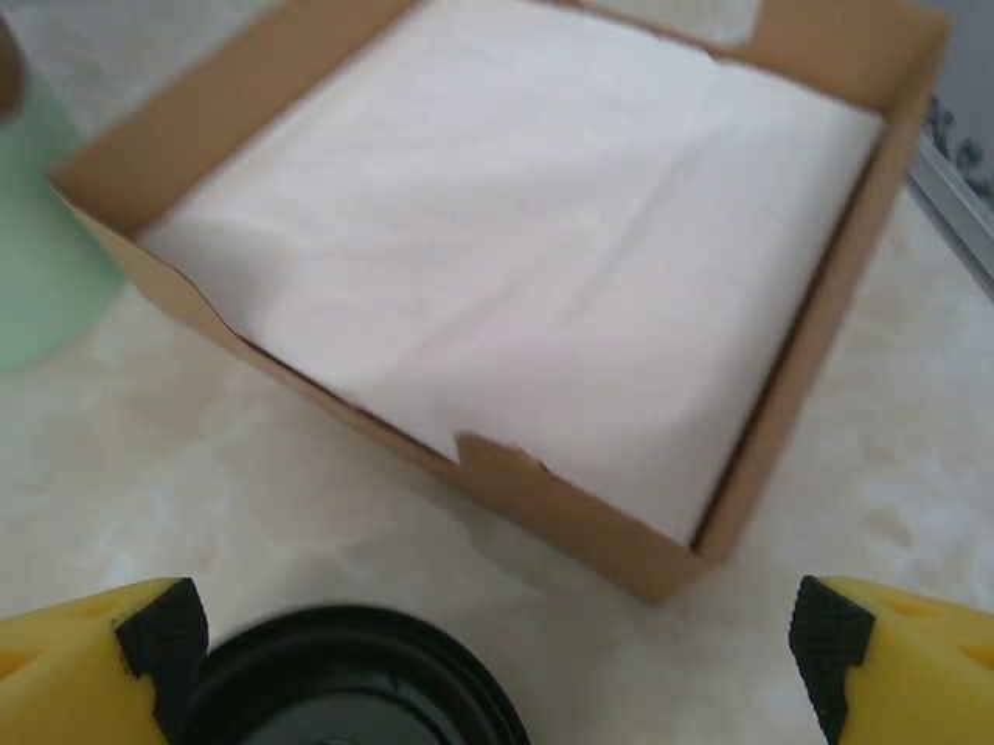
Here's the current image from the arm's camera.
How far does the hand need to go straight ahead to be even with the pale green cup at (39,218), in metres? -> 0.119
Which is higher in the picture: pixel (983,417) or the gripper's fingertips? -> pixel (983,417)
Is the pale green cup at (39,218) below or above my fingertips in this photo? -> above
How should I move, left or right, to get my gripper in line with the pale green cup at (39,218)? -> left
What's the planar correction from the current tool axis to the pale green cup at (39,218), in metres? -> left by 0.139 and up by 0.037
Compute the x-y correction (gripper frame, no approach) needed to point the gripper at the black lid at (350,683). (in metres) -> left by 0.034 and down by 0.049
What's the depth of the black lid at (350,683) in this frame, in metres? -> 0.137
